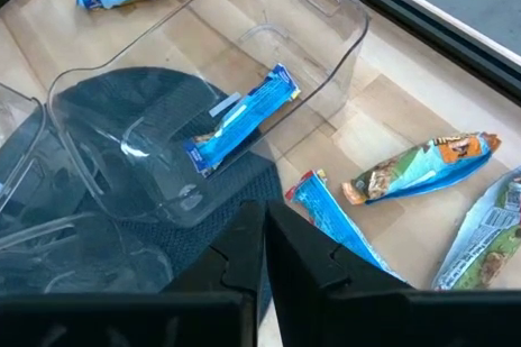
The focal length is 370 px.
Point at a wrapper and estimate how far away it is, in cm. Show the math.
Location: (440, 162)
Endpoints: (349, 199), (499, 139)
Size in pixels = sqrt((499 - 349)^2 + (199 - 139)^2) = 162 px
Actual size: about 12.9 cm
Depth = focal length * actual size / size in pixels = 370 * 12.9 / 162 = 29.5 cm
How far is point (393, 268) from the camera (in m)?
0.303
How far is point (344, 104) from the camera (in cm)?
36.7
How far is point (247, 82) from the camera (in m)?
0.406
